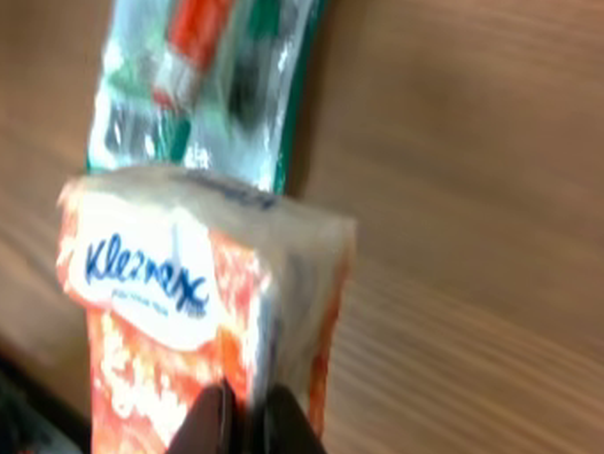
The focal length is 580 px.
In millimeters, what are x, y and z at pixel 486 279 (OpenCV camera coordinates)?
(81, 23, 266)

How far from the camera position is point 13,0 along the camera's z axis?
0.377m

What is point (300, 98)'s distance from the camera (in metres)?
0.286

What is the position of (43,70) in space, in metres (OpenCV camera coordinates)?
(-0.179, -0.108, 0.377)

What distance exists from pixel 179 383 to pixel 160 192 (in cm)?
3.7

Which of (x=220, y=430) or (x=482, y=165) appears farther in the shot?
(x=482, y=165)

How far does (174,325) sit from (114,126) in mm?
255

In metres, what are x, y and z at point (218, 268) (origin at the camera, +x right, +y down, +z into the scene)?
(-0.014, 0.007, 0.096)

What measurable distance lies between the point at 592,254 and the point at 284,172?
0.459 ft

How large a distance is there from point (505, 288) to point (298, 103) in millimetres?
127

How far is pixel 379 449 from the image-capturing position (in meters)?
0.315

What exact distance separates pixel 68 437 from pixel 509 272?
0.340 m

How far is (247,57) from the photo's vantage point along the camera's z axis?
0.278 m

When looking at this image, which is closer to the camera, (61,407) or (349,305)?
(349,305)

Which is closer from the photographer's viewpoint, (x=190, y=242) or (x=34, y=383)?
(x=190, y=242)

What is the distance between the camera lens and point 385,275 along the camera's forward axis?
28.9 centimetres

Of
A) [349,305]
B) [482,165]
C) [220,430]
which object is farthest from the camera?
[349,305]

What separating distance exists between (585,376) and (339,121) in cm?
15.4

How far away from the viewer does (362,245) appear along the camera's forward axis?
0.955ft

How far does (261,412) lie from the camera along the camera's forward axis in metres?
0.090

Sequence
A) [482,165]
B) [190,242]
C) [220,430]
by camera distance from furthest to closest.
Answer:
[482,165] > [190,242] > [220,430]

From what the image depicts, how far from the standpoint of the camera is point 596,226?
0.786 feet

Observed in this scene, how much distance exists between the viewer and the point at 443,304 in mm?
278
